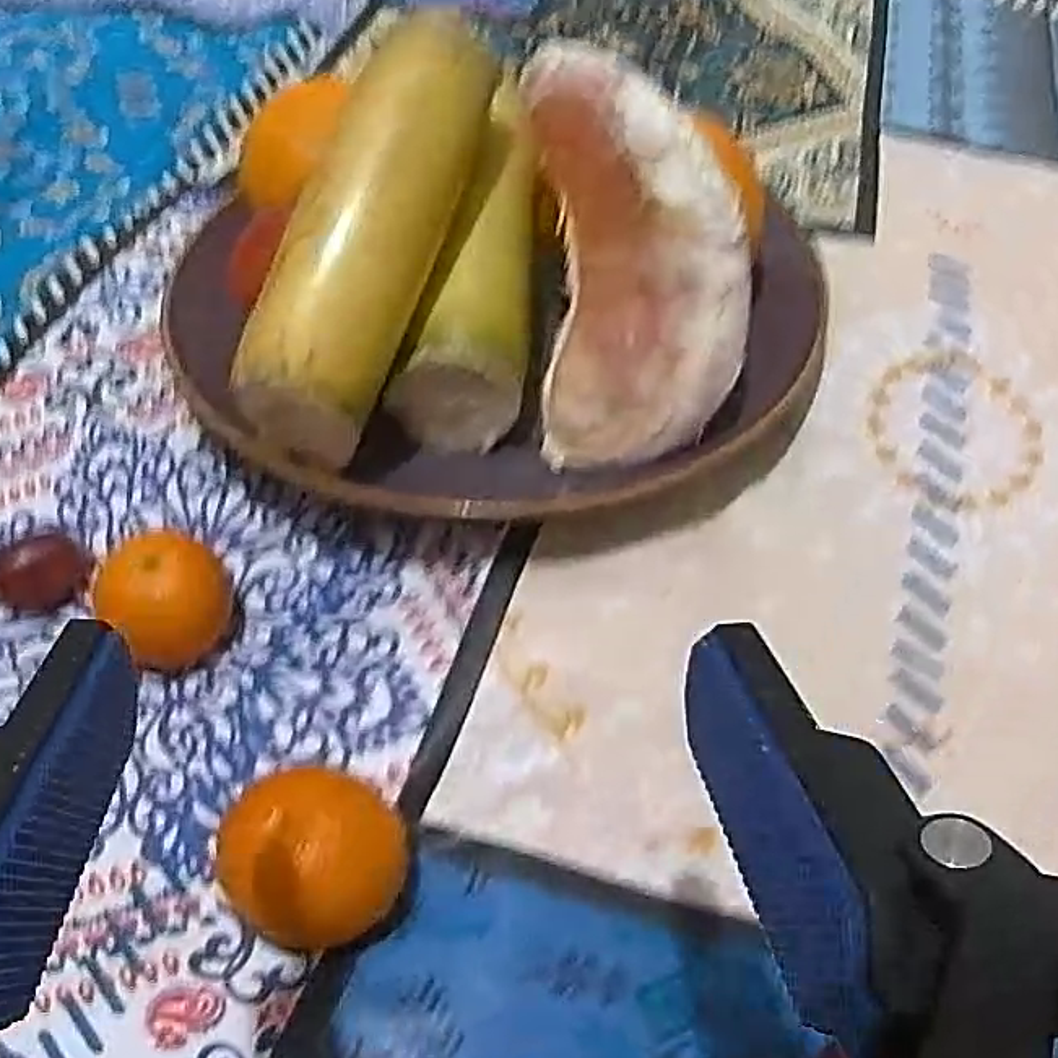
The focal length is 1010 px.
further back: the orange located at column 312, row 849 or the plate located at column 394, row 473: the plate
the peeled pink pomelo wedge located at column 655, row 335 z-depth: 23 cm
